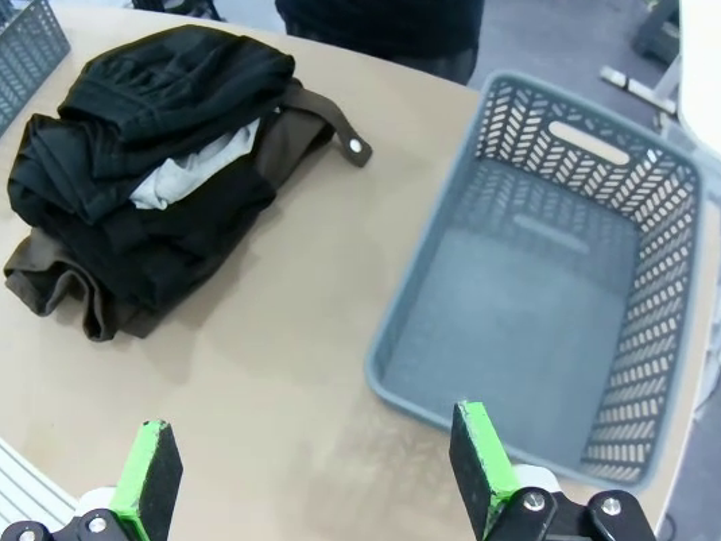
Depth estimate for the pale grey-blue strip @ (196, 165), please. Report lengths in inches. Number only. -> 15.2
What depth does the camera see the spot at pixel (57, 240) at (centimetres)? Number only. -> 39.8
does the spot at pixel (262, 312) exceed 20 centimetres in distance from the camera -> yes
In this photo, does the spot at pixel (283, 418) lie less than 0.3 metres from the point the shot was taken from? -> no
